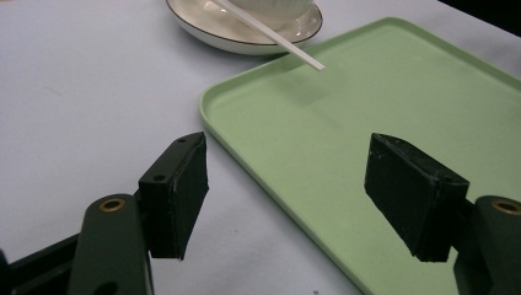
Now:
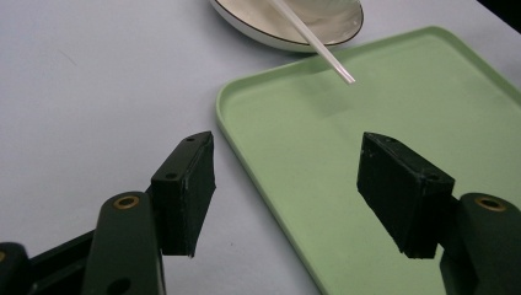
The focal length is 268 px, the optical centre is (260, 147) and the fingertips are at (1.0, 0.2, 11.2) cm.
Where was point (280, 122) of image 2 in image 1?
[264, 116]
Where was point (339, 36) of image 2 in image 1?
[304, 34]
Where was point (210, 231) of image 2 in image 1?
[212, 222]
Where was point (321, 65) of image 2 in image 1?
[292, 63]
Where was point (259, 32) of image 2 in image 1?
[228, 40]
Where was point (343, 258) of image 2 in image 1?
[348, 227]
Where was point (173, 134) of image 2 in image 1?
[162, 142]
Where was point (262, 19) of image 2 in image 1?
[230, 33]
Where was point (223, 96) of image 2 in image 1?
[205, 101]
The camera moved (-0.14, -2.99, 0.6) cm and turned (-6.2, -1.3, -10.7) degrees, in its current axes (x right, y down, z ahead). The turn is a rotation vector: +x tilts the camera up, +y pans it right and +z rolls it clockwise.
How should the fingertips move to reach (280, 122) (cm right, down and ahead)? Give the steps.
In image 1: (264, 116)
Lens distortion: small
Corrected for the turn = (264, 116) rotated by (6.2, 1.3, 10.7) degrees = (279, 88)
Shift in y = 88 − 122 = -34 px
Pixels from centre = 88 − 147 = -59 px
Depth = (focal length × move down − pixels from centre × move ahead) / shift = (268 × (-2.99) − (-59) × 0.6) / (-34) = (-801.32 − (-35.4)) / (-34) = -765.92 / (-34) = 22.5 cm
Right of the camera = (x − centre x) × depth / focal length = (280 − 260) × 22.5 / 268 = 1.7 cm
Down from the camera = (y − centre y) × depth / focal length = (122 − 147) × 22.5 / 268 = -2.1 cm
From the fingertips = (right, down, depth) − fingertips = (1.7, -2.1, 22.5) − (1.0, 0.2, 11.2) = (0.7, -2.3, 11.3) cm
Is that point where the fingertips would close? no
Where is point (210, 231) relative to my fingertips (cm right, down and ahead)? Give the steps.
In image 1: (212, 222)
Lens distortion: small
Corrected for the turn = (212, 222) rotated by (6.2, 1.3, 10.7) degrees = (209, 182)
Shift in y = 182 − 231 = -49 px
Pixels from centre = 182 − 147 = 35 px
Depth = (focal length × move down − pixels from centre × move ahead) / shift = (268 × (-2.99) − 35 × 0.6) / (-49) = (-801.32 − 21) / (-49) = -822.32 / (-49) = 16.8 cm
Right of the camera = (x − centre x) × depth / focal length = (210 − 260) × 16.8 / 268 = -3.1 cm
Down from the camera = (y − centre y) × depth / focal length = (231 − 147) × 16.8 / 268 = 5.3 cm
From the fingertips = (right, down, depth) − fingertips = (-3.1, 5.3, 16.8) − (1.0, 0.2, 11.2) = (-4.1, 5.1, 5.6) cm
Is that point where the fingertips would close? no
